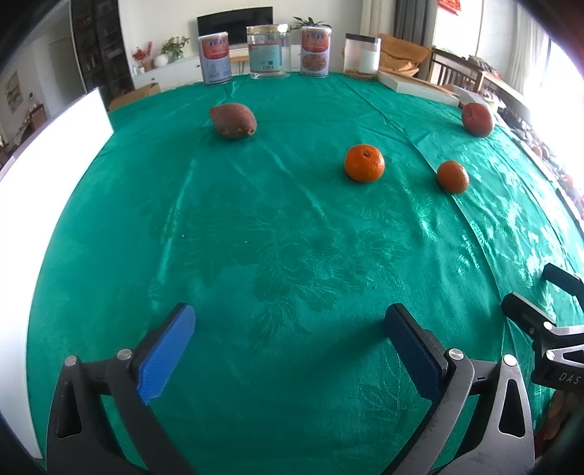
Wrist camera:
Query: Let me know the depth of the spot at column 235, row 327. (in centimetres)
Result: Somewhere near 10.6 centimetres.
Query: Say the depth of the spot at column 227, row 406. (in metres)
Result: 0.082 metres or so.
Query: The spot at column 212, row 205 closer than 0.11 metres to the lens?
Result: no
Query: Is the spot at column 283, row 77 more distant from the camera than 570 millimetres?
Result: no
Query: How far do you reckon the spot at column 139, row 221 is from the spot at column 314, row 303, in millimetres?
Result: Somewhere around 143 millimetres.
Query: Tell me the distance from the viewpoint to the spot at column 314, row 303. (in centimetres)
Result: Around 11.3 centimetres.
